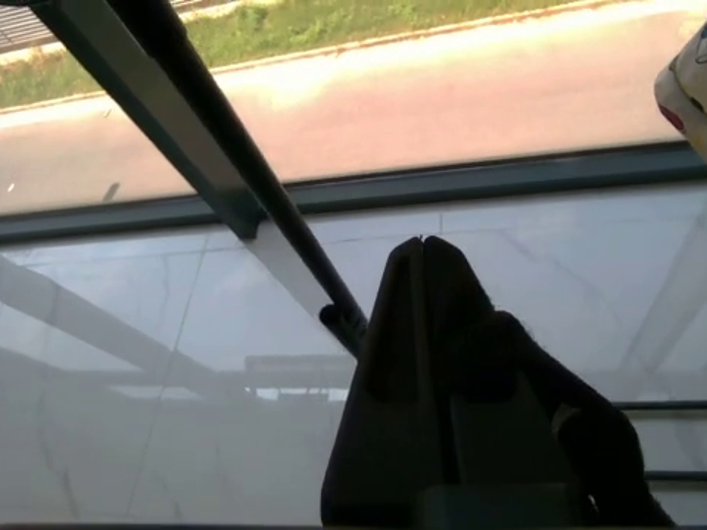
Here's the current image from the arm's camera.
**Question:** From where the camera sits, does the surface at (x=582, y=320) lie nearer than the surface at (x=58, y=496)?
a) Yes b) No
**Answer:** a

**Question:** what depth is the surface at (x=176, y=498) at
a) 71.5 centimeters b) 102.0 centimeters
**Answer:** b

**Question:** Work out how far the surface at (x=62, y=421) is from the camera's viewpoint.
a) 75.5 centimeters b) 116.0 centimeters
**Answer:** b

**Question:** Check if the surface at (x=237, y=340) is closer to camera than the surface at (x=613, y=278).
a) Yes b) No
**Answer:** b

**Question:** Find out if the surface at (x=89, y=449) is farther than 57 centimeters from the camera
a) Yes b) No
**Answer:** a

